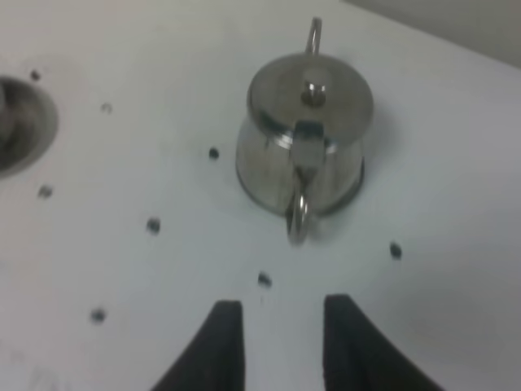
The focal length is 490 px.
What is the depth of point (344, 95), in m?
0.28
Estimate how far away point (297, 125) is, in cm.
27.0
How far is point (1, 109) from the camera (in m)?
0.36
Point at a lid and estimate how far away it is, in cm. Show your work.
Position in the image: (308, 85)
Edges: (276, 60), (354, 141)
Apparent size = √((354 - 276)² + (141 - 60)²) = 112 px
Actual size ≈ 6.6 cm
Distance = focal length × actual size / apparent size = 490 × 6.6 / 112 = 28.9 cm
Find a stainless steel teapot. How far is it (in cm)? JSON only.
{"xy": [310, 102], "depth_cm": 27.3}
